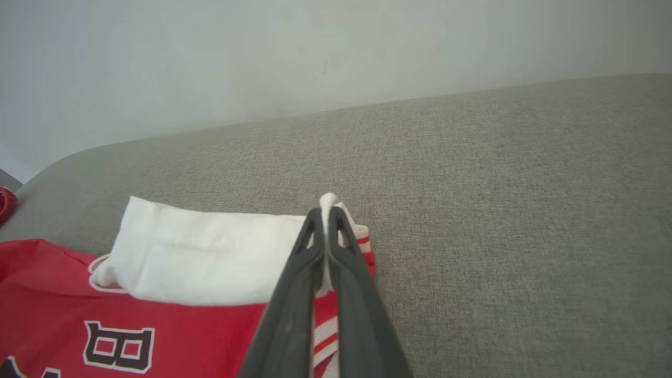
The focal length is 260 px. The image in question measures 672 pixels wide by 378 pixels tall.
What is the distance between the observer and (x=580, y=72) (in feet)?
1.185

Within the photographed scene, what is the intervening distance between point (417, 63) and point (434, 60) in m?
0.025

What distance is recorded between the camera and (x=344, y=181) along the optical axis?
0.209m

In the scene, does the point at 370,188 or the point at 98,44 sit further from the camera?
the point at 98,44

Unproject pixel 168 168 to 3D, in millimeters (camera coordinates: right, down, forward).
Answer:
(-191, -23, 295)

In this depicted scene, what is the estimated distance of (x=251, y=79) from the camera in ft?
1.532

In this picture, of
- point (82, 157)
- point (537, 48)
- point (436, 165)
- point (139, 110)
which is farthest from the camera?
point (139, 110)

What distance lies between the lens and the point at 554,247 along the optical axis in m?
0.140

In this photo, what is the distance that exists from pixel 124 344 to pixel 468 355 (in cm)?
20.0

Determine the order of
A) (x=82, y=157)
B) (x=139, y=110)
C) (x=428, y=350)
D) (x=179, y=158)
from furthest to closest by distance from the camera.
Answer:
(x=139, y=110), (x=82, y=157), (x=179, y=158), (x=428, y=350)

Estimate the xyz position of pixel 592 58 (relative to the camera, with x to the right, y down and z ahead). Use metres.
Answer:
(0.365, -0.184, 0.343)

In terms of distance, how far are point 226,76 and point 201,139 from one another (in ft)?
0.664

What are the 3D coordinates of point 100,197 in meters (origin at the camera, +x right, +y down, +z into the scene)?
(-0.270, 0.010, 0.289)

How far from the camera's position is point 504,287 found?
133 millimetres

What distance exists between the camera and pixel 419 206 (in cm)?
17.7

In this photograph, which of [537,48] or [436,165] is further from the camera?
[537,48]

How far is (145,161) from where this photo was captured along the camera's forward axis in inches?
12.71

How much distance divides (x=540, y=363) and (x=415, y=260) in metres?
0.071

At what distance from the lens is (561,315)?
11.9 centimetres

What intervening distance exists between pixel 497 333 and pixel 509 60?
1.316ft

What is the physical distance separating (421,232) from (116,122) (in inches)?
29.50

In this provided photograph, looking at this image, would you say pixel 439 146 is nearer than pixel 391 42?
Yes

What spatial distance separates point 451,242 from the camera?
155 mm
